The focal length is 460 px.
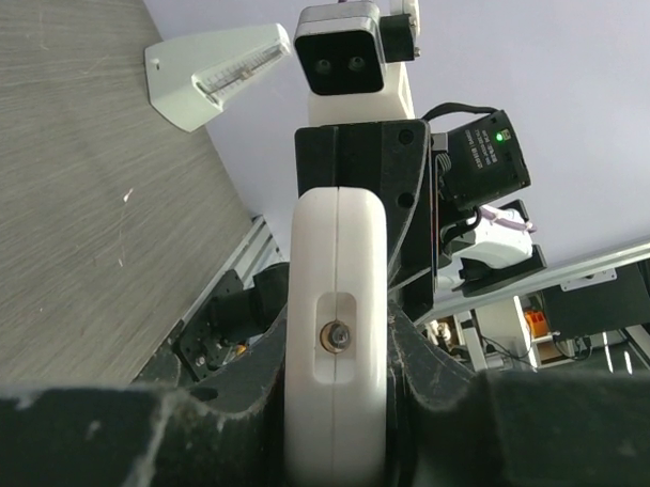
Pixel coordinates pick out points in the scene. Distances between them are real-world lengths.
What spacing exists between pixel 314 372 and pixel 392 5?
213mm

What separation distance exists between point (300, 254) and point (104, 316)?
1.410 ft

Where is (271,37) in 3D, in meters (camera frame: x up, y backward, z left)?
(0.280, -0.630, 0.073)

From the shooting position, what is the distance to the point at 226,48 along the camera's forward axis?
2.106 ft

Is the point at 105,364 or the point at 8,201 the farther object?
the point at 105,364

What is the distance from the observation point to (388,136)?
22.7cm

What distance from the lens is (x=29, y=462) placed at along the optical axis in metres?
0.032

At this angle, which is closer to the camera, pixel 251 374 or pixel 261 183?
pixel 251 374

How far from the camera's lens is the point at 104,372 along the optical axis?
0.429 metres

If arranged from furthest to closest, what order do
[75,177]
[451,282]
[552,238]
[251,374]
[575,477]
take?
[552,238]
[451,282]
[75,177]
[251,374]
[575,477]

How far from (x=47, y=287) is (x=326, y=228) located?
15.80 inches

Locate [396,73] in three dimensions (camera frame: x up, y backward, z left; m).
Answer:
(0.092, -0.246, -0.038)

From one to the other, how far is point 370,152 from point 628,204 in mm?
774

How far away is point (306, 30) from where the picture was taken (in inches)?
8.71

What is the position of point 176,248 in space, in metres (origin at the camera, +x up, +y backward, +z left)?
(-0.006, -0.602, 0.188)

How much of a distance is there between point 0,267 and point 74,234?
0.283 ft

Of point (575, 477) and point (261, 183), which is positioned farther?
point (261, 183)

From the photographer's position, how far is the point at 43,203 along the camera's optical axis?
42.6 cm

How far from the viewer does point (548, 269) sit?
86.8cm

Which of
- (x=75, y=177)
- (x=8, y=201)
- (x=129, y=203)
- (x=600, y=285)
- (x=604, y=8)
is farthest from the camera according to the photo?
(x=600, y=285)

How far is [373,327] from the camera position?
75mm

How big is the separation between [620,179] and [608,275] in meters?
0.281

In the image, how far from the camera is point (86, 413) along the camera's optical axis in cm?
3.7
